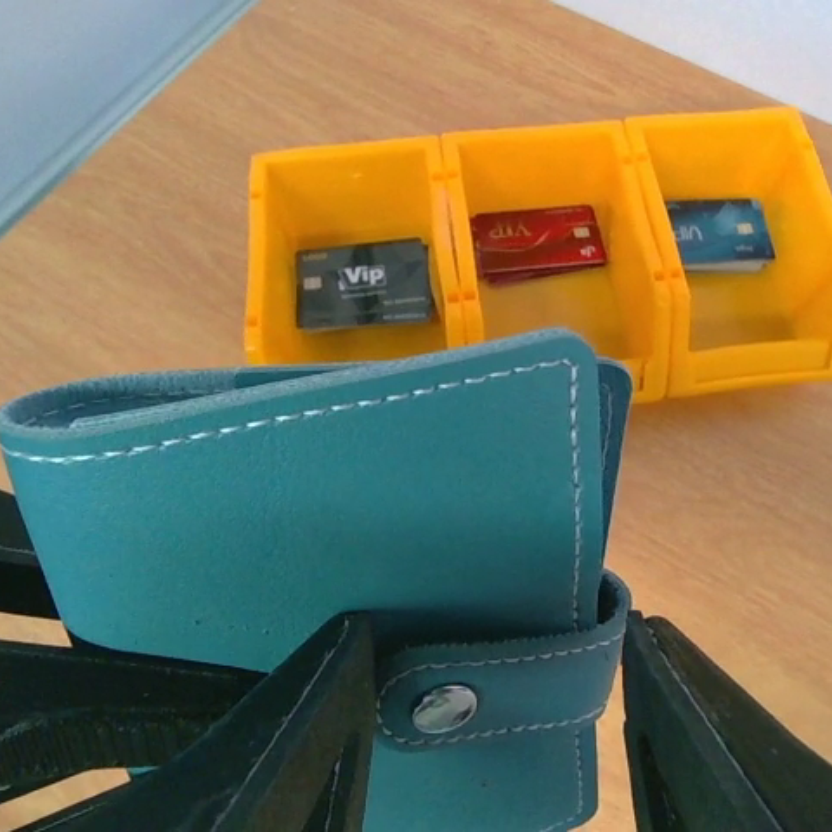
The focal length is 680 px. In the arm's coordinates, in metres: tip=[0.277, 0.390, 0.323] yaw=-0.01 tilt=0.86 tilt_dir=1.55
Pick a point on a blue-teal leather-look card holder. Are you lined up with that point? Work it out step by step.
Blue-teal leather-look card holder: pixel (210, 510)
Where the gripper would land if lowered vertically: (497, 652)
Gap right in the image ≈ -0.033 m
Gap up in the image ≈ 0.013 m
Image right, in the arm's axes = (cos(yaw), sin(yaw)) = (cos(-0.01), sin(-0.01)) = (1.000, -0.010)
Image up, in the arm's axes = (-sin(yaw), cos(yaw)) = (0.010, 1.000)
Move = gap right × image right + gap up × image up = -0.033 × (1.000, -0.010) + 0.013 × (0.010, 1.000) = (-0.033, 0.013) m
New position = tip + move = (0.277, 0.390) + (-0.033, 0.013) = (0.244, 0.403) m
Distance to move = √((-0.033)² + 0.013²) = 0.035 m
Lined up (within 0.02 m)? 0.035 ≥ 0.02, so no
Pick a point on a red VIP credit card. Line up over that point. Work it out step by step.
Red VIP credit card: pixel (550, 241)
Where the gripper would land if lowered vertically: (497, 652)
Gap right in the image ≈ 0.041 m
Gap up in the image ≈ 0.293 m
Image right, in the arm's axes = (cos(yaw), sin(yaw)) = (cos(-0.01), sin(-0.01)) = (1.000, -0.010)
Image up, in the arm's axes = (-sin(yaw), cos(yaw)) = (0.010, 1.000)
Move = gap right × image right + gap up × image up = 0.041 × (1.000, -0.010) + 0.293 × (0.010, 1.000) = (0.044, 0.293) m
New position = tip + move = (0.277, 0.390) + (0.044, 0.293) = (0.321, 0.683) m
Distance to move = √(0.044² + 0.293²) = 0.296 m
Lined up already (within 0.02 m)? 0.296 ≥ 0.02, so no
